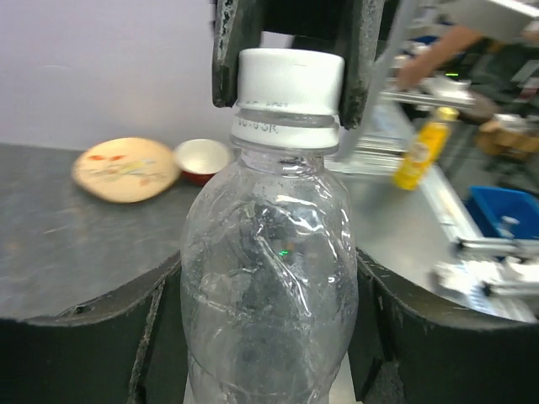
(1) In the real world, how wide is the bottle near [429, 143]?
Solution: 6.8 cm.
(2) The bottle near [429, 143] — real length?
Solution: 22.5 cm.
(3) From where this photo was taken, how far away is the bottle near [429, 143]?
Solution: 76.1 cm.
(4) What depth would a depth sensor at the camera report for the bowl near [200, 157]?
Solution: 74.0 cm.
